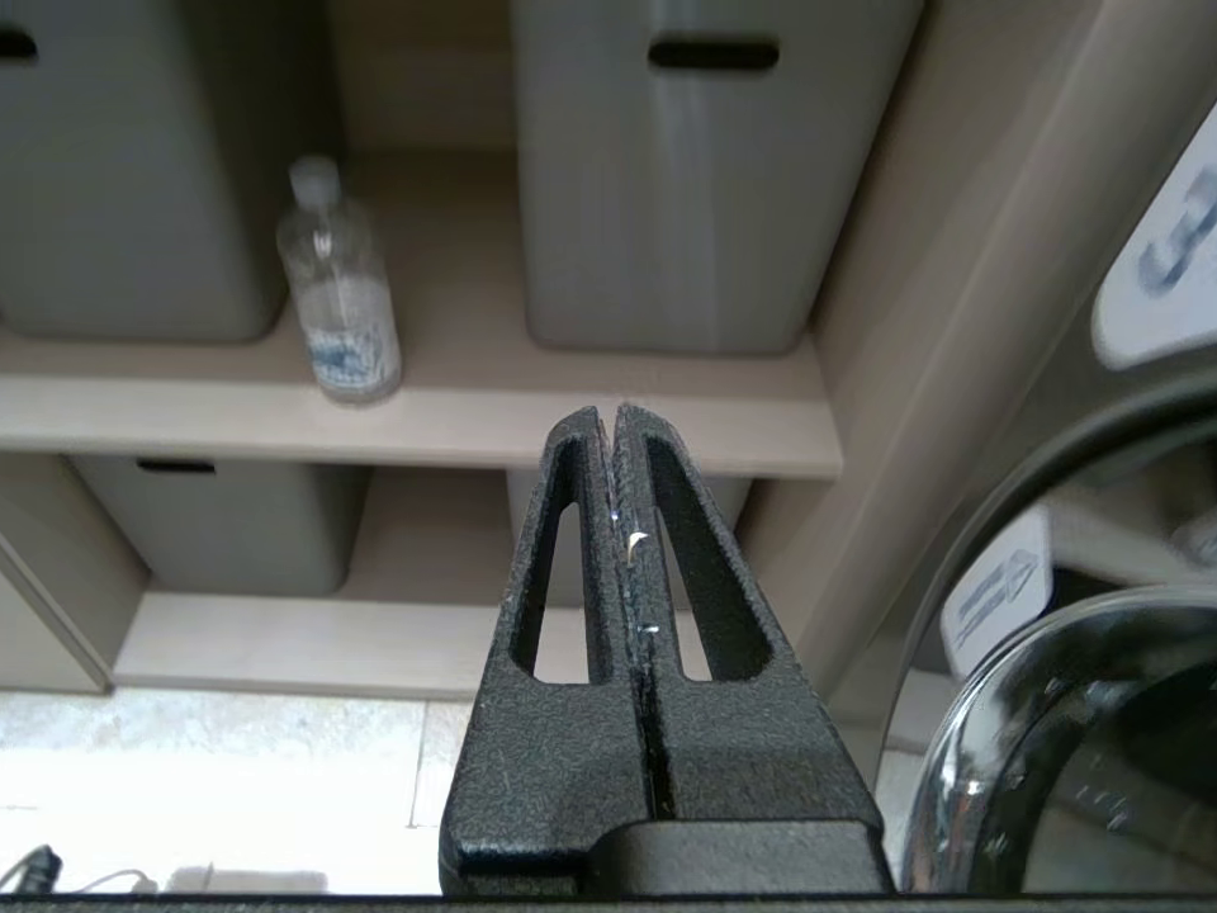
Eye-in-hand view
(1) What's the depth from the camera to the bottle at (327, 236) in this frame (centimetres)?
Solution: About 56.8 centimetres
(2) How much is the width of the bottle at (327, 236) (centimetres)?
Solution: About 6.8 centimetres
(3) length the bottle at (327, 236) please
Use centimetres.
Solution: About 19.3 centimetres
